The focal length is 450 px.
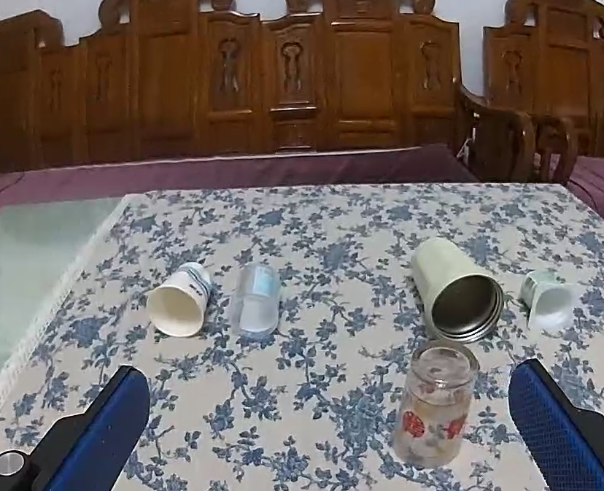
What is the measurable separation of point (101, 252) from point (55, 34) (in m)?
1.28

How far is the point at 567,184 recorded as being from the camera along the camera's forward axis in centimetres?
111.7

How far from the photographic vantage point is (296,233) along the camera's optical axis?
74.4cm

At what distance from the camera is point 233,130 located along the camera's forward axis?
1.52 m

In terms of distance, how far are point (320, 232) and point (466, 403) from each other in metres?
0.46

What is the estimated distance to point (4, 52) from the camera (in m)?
1.44

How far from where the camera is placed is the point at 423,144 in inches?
59.66

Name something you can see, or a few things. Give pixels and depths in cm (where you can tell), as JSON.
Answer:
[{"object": "cream metal-lined tumbler", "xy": [457, 289]}, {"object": "white paper cup", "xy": [179, 300], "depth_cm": 50.5}, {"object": "small pale cup", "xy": [548, 298], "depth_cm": 48.9}, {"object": "clear plastic cup", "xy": [257, 298]}, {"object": "glass cup", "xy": [435, 405]}]

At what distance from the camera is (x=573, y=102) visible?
144.3cm

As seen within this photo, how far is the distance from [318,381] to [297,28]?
1.33 metres

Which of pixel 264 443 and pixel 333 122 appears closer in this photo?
pixel 264 443

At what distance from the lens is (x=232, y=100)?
4.903ft

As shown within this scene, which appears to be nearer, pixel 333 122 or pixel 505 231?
pixel 505 231

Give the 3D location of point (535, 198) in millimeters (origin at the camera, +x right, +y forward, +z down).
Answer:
(490, 851, -98)

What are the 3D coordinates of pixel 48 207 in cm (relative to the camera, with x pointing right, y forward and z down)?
(-58.1, 90.6, -8.4)

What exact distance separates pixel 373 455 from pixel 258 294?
0.22 metres

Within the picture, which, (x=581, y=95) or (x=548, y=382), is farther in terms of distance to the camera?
(x=581, y=95)

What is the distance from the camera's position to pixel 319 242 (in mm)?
713
